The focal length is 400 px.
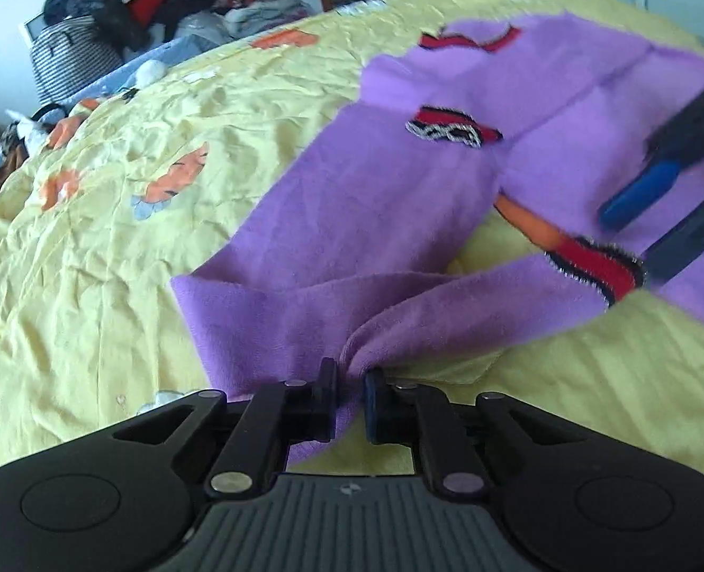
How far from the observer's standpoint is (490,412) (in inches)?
3.43

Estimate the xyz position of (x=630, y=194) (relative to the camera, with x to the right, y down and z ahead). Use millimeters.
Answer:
(145, -46, 163)

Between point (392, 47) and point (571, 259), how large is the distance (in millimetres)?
398

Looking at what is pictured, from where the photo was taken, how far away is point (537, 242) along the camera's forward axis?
0.20 metres

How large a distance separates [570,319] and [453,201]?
93mm

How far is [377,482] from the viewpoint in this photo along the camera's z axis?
6.2 centimetres

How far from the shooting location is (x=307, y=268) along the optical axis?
21.0cm

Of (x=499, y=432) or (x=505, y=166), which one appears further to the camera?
(x=505, y=166)

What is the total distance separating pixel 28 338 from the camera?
0.720ft

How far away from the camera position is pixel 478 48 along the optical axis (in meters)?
0.35

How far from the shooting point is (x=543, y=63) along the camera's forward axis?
1.042 feet

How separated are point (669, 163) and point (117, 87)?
98.0cm

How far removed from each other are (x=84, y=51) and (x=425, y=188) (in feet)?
5.90

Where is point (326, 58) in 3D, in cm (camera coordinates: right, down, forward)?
(-3.1, -28.1, 43.0)

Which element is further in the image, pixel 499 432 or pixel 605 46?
pixel 605 46

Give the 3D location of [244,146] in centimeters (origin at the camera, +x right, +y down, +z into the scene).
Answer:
(-9.2, -11.9, 31.4)

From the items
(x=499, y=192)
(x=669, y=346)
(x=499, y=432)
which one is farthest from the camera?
(x=499, y=192)

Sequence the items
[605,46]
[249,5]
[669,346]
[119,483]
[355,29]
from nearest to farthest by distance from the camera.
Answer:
[119,483] < [669,346] < [605,46] < [355,29] < [249,5]

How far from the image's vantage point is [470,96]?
28.4cm

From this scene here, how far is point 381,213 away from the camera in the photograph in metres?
0.23

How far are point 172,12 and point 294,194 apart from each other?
6.164 feet

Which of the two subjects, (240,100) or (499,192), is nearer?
(499,192)

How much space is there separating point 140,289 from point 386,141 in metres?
0.20
